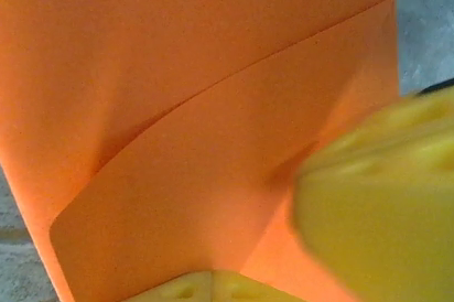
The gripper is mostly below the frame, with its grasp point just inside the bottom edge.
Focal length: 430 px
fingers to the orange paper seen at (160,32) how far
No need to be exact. 0.06 metres
